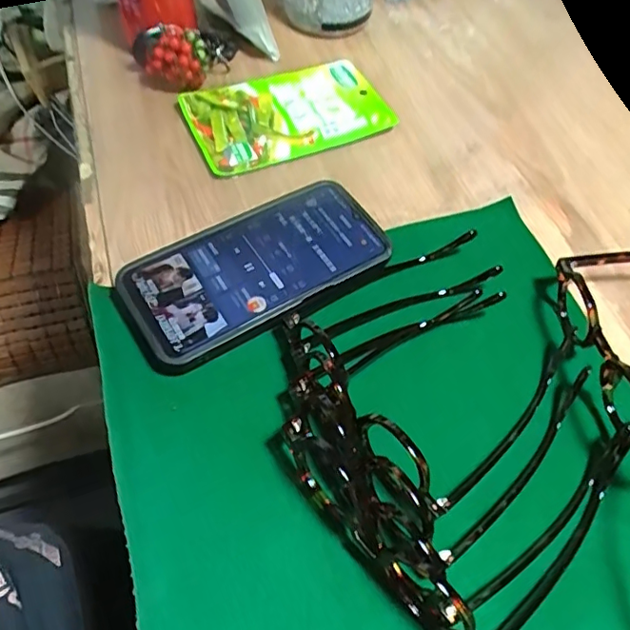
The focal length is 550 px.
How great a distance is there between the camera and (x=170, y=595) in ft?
0.83

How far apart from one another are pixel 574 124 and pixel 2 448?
0.89 meters

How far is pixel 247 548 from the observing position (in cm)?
27.0

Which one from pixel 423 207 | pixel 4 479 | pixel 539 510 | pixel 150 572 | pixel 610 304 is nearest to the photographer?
pixel 150 572

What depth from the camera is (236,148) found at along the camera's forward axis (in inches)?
16.59

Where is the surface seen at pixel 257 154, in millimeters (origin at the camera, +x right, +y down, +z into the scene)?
(-45, -124, 426)

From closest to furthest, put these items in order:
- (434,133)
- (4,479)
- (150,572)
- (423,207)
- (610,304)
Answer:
(150,572), (610,304), (423,207), (434,133), (4,479)

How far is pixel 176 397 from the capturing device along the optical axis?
0.31 m

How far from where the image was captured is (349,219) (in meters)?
0.38

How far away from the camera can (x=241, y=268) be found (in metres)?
0.34

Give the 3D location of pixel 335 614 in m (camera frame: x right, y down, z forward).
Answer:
(0.010, 0.140, 0.257)

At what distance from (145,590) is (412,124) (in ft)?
1.27

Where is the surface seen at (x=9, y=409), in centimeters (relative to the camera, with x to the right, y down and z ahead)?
(-46.4, 14.4, 83.4)

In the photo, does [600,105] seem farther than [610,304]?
Yes

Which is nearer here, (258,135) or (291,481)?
(291,481)

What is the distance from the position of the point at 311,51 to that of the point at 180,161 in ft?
0.68

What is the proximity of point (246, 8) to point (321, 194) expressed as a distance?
0.20 metres

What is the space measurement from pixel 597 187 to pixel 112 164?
37.6 centimetres

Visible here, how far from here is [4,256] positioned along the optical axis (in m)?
0.84

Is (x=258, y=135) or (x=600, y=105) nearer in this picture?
(x=258, y=135)

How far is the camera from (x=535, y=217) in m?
0.40

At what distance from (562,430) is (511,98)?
1.018 ft

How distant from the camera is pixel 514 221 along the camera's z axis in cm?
39.7
